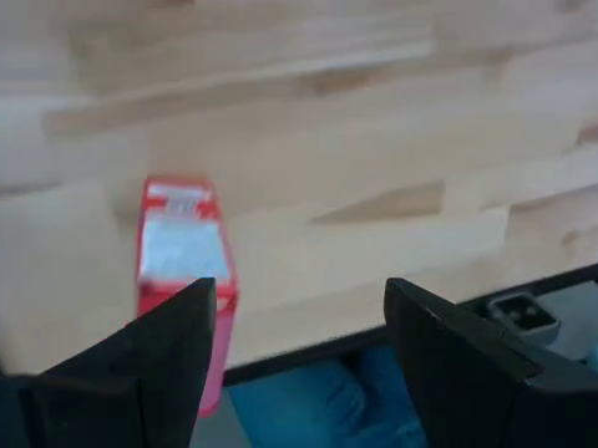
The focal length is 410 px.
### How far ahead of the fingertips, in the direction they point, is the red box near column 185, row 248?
7cm

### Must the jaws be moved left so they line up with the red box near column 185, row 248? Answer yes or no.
yes

